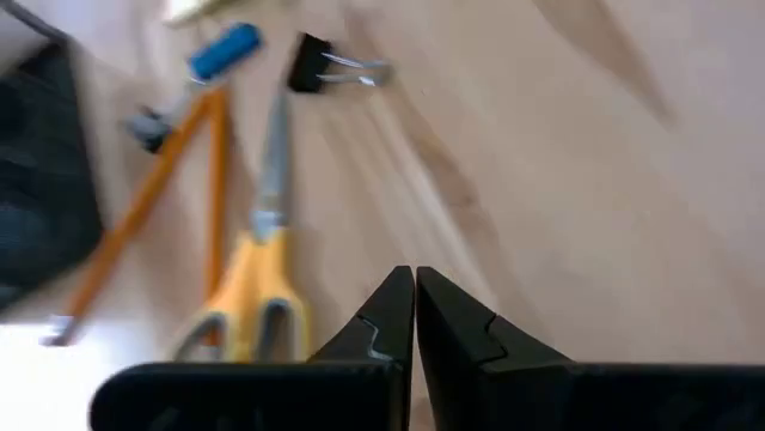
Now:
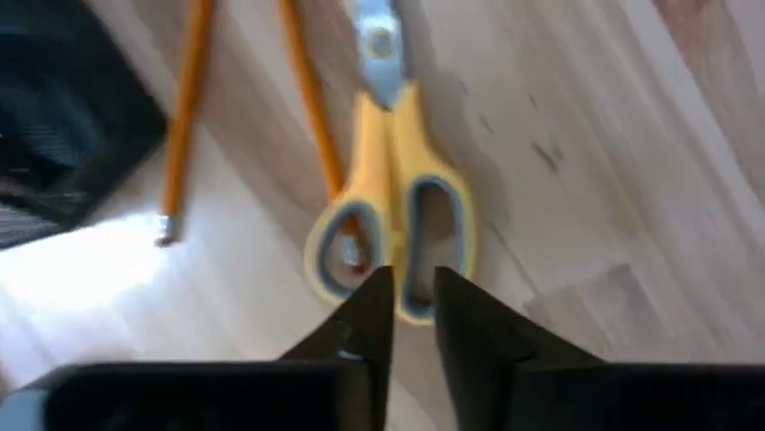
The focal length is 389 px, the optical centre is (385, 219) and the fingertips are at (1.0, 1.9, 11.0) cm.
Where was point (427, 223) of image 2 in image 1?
[275, 340]
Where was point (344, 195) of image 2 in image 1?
[210, 305]
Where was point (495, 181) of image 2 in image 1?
[333, 315]
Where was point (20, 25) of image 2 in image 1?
[36, 157]
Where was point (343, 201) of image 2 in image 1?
[208, 310]
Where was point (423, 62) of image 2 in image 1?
[297, 217]
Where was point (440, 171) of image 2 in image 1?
[288, 297]
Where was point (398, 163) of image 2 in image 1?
[258, 286]
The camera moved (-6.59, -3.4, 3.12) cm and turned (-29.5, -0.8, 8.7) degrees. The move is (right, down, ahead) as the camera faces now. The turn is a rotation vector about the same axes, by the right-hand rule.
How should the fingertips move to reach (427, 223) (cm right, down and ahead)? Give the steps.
Same point in image 1: (275, 340)
Lens distortion: small
Without the rotation = (275, 340) rotated by (29.5, 0.8, -8.7) degrees = (288, 150)
Shift in x = 288 - 427 = -139 px
Pixels from centre = 288 - 385 = -97 px
Depth = (focal length · move right - pixels from centre · move ahead) / shift = (389 · (-6.59) - (-97) · 3.12) / (-139) = (-2563.51 - (-302.64)) / (-139) = -2260.87 / (-139) = 16.3 cm
Right of the camera = (x - centre x) · depth / focal length = (427 - 385) · 16.3 / 389 = 1.8 cm
Down from the camera = (y - centre y) · depth / focal length = (223 - 219) · 16.3 / 389 = 0.2 cm
From the fingertips = (right, down, depth) - fingertips = (1.8, 0.2, 16.3) - (1.0, 1.9, 11.0) = (0.8, -1.7, 5.3) cm
Is that point where the fingertips would close? no
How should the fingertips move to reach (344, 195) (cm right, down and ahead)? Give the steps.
Same point in image 1: (210, 305)
Lens distortion: small
Without the rotation = (210, 305) rotated by (29.5, 0.8, -8.7) degrees = (215, 127)
Shift in x = 215 - 344 = -129 px
Pixels from centre = 215 - 385 = -170 px
Depth = (focal length · move right - pixels from centre · move ahead) / shift = (389 · (-6.59) - (-170) · 3.12) / (-129) = (-2563.51 - (-530.4)) / (-129) = -2033.11 / (-129) = 15.8 cm
Right of the camera = (x - centre x) · depth / focal length = (344 - 385) · 15.8 / 389 = -1.7 cm
Down from the camera = (y - centre y) · depth / focal length = (195 - 219) · 15.8 / 389 = -1.0 cm
From the fingertips = (right, down, depth) - fingertips = (-1.7, -1.0, 15.8) - (1.0, 1.9, 11.0) = (-2.7, -2.9, 4.8) cm
Is that point where the fingertips would close? no
